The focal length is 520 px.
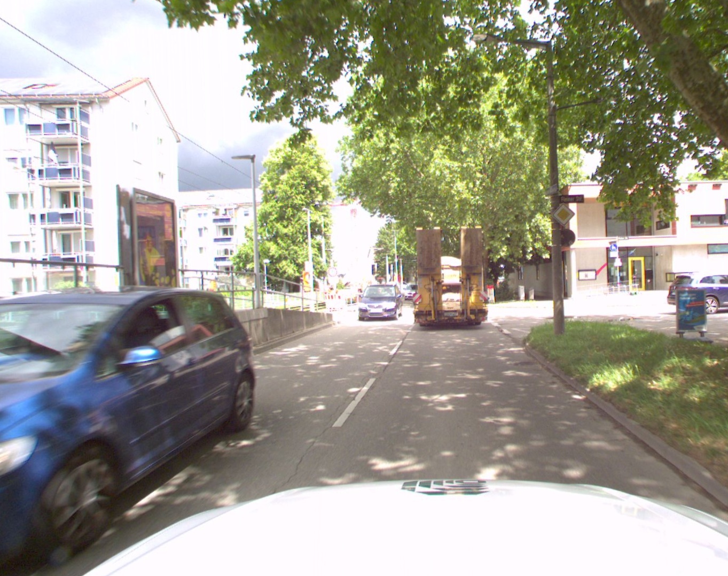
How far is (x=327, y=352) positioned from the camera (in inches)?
489

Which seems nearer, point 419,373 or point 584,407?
point 584,407

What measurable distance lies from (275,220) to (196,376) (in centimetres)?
5636

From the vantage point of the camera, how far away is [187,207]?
8055 centimetres

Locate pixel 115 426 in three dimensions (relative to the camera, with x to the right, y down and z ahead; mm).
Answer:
(-1642, 916, 3779)

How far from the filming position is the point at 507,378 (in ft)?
26.5

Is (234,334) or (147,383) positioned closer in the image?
(147,383)

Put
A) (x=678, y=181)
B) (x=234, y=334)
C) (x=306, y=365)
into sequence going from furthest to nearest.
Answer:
(x=678, y=181), (x=306, y=365), (x=234, y=334)

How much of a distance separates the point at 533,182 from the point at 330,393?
2737 cm

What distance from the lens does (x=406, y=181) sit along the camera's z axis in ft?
127

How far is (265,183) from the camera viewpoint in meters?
60.4

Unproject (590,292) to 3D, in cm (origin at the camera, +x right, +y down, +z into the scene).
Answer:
(1719, 32, 3718)

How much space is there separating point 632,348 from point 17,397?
7.68m

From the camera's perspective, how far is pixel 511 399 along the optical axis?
6738 millimetres

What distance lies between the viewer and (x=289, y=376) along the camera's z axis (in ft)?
30.2

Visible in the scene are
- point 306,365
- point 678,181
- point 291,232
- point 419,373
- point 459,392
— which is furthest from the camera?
point 291,232

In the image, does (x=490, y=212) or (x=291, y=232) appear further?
(x=291, y=232)

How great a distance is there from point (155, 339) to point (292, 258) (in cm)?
5427

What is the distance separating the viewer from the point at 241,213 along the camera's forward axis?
260 ft

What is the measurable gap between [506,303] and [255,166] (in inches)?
884

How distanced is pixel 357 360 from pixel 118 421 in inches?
287

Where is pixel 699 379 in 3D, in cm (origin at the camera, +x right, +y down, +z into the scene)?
(390, 105, 553)

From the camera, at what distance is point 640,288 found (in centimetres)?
3693
